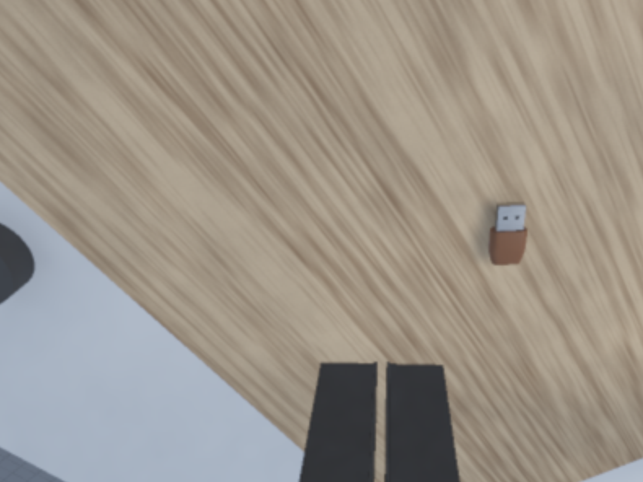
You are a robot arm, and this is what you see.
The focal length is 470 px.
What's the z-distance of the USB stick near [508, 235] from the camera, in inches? roughly 8.0 in
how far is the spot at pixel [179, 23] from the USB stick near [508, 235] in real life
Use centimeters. roughly 15.6 cm
